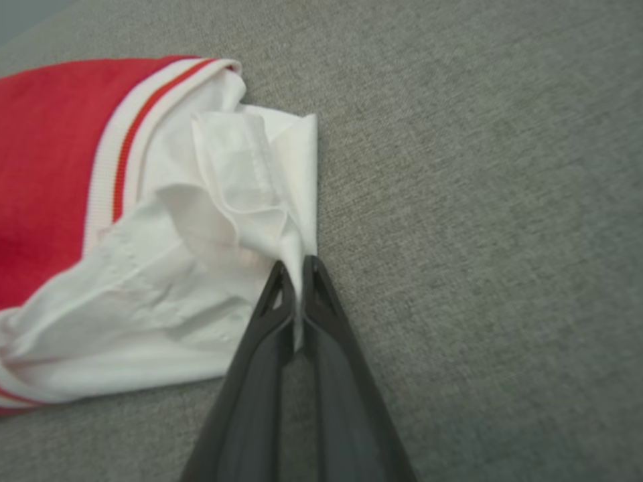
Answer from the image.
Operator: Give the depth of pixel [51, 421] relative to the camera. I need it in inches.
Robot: Depth: 3.6 inches.
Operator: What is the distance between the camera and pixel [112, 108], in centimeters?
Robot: Approximately 10.4 centimeters.
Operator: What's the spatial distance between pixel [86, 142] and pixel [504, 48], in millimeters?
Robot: About 142 millimeters apart.
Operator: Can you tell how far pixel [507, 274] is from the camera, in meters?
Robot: Close to 0.085 meters.
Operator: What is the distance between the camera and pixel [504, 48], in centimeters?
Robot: The depth is 11.0 centimeters.
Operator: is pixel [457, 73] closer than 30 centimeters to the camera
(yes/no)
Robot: Yes
